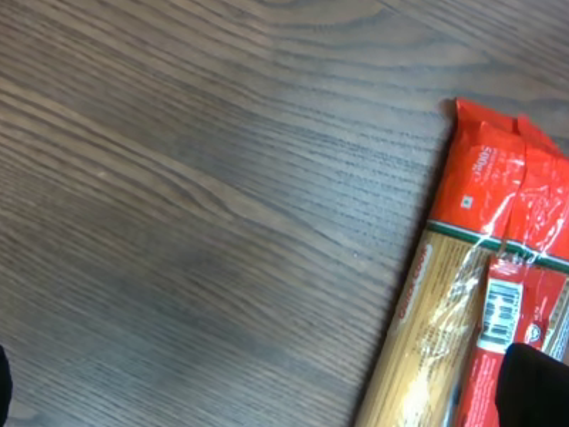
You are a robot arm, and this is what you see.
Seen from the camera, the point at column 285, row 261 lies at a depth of 25.5 centimetres.
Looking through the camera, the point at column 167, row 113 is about 24.5 centimetres away.
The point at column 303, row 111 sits 25.1 centimetres from the camera.
